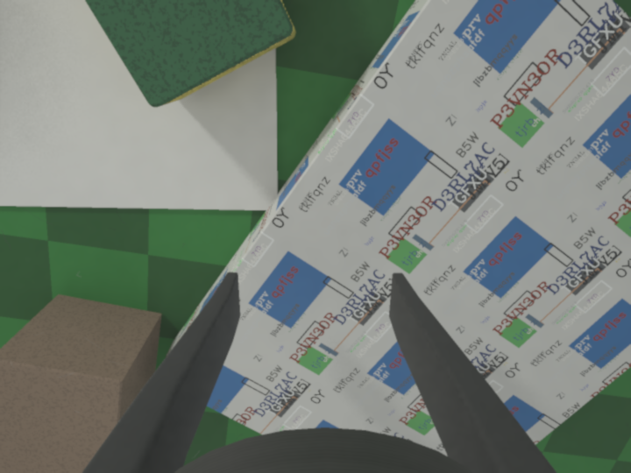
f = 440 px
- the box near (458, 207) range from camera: 189 millimeters.
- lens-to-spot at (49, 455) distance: 213 millimeters.
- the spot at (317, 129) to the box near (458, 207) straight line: 75 millimeters.
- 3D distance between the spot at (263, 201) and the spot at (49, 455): 162 millimeters.
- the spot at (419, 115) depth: 174 millimeters.
